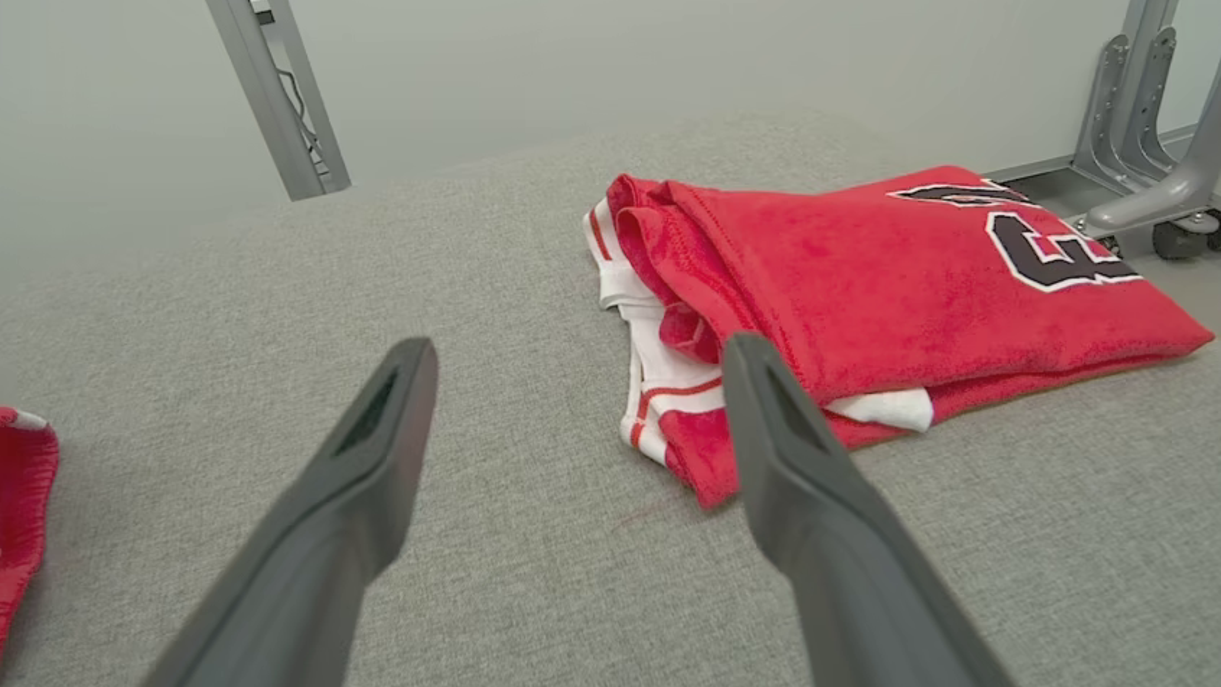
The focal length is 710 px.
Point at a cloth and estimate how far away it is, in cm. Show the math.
Position in the image: (914, 282)
Opposite edges: (658, 301), (1153, 287)
Size in the image = √((1153 − 658)² + (301 − 287)²) = 495 px
Actual size ≈ 19.3 cm
Depth = focal length × actual size / size in the image = 710 × 19.3 / 495 = 27.7 cm
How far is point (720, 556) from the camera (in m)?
0.22
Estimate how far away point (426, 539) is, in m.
0.23
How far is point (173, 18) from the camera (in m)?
0.64
